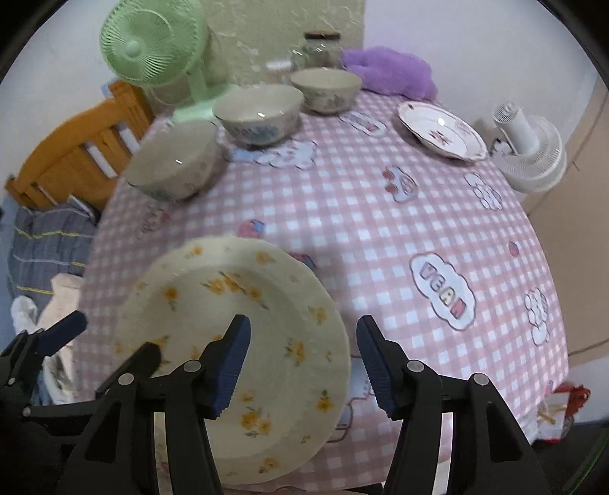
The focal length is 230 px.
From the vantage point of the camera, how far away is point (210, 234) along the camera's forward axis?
9.81 inches

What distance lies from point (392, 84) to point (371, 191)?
13.02 inches

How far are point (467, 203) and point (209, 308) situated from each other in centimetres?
34.3

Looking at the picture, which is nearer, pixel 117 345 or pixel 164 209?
pixel 117 345

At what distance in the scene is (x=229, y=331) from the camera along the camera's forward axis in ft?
0.323

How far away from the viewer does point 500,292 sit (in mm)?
205

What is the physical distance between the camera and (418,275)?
220 millimetres

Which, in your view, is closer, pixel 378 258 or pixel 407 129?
pixel 378 258

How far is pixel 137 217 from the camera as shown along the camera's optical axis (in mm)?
269

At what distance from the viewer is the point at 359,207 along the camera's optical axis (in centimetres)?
25.9

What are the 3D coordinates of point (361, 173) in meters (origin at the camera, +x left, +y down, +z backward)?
(-0.076, -0.114, -0.284)

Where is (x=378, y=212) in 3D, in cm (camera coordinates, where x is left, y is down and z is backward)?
(-8.7, -5.6, -25.6)

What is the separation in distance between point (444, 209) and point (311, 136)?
21.9 cm

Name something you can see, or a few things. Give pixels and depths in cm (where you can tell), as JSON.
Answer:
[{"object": "plates", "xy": [213, 305], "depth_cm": 19.5}, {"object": "purple plush", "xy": [392, 72], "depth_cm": 35.2}, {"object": "white fan", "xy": [529, 152]}, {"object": "glass jar", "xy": [320, 50]}]

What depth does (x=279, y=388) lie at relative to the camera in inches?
6.35

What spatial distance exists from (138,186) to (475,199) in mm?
434

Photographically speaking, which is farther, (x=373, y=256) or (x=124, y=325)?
(x=373, y=256)

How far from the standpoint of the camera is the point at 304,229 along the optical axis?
247 mm
